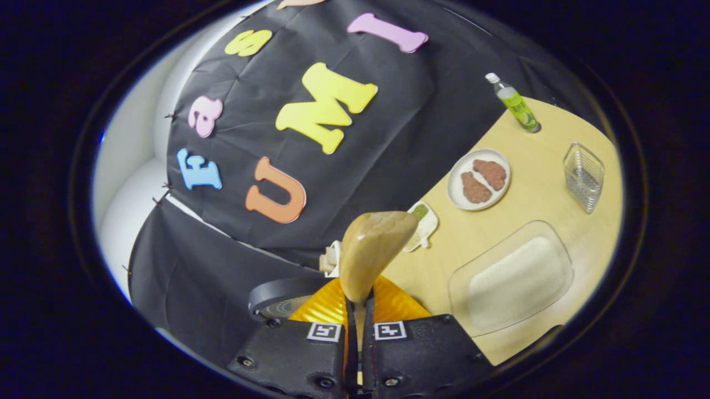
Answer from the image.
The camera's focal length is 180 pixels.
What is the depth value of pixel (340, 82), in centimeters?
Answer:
51.2
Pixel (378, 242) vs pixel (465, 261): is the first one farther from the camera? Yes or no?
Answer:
No
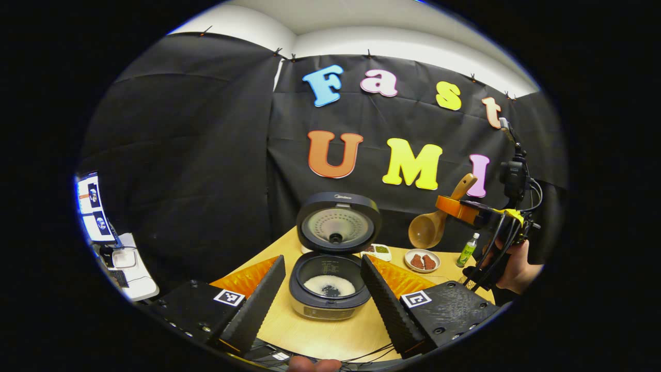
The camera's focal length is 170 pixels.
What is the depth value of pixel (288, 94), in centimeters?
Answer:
88.1
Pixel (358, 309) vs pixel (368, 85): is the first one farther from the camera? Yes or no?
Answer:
No
